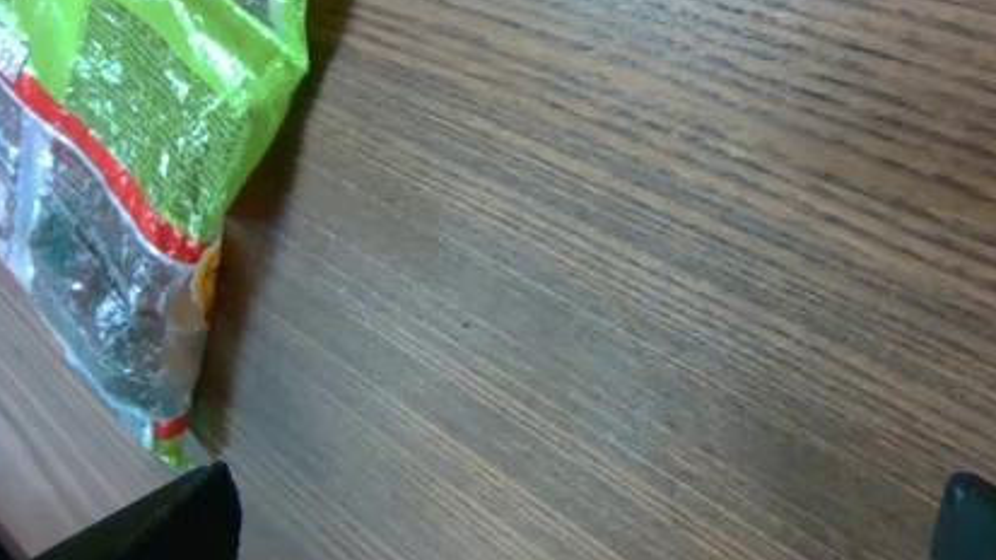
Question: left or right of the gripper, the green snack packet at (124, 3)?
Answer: left

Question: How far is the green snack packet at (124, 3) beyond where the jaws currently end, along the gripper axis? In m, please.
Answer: 0.124

